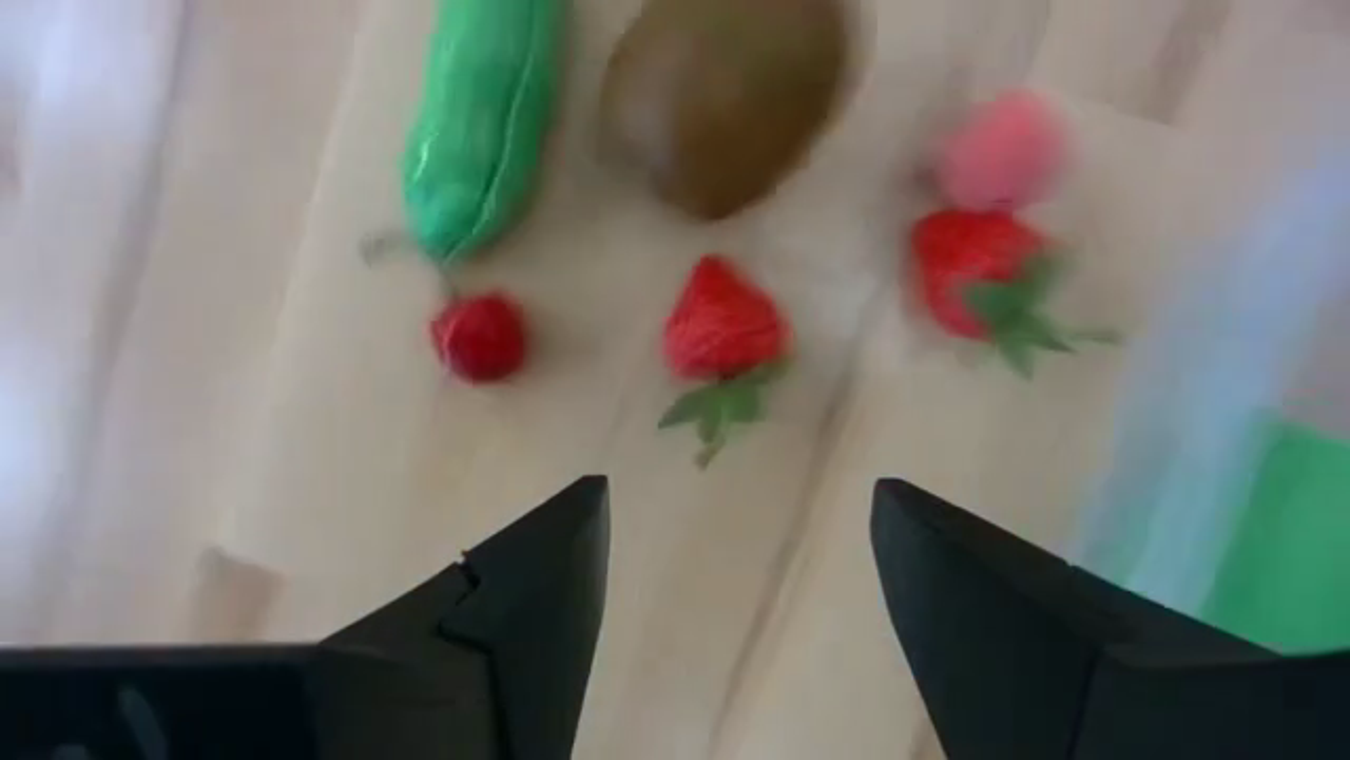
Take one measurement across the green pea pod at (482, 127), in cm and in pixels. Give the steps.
True size ≈ 3.1 cm
Opposite edges: (420, 112), (543, 142)
Size in the image = √((543 − 420)² + (142 − 112)²) = 127 px
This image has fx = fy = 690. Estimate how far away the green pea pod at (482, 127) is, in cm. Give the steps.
Distance = focal length × true size / size in the image = 690 × 3.1 / 127 = 16.8 cm
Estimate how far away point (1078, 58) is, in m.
0.182
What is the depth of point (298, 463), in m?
0.203
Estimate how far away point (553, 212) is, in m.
0.192
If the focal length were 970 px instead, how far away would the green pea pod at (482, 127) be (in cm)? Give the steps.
Distance = focal length × true size / size in the image = 970 × 3.1 / 127 = 23.7 cm
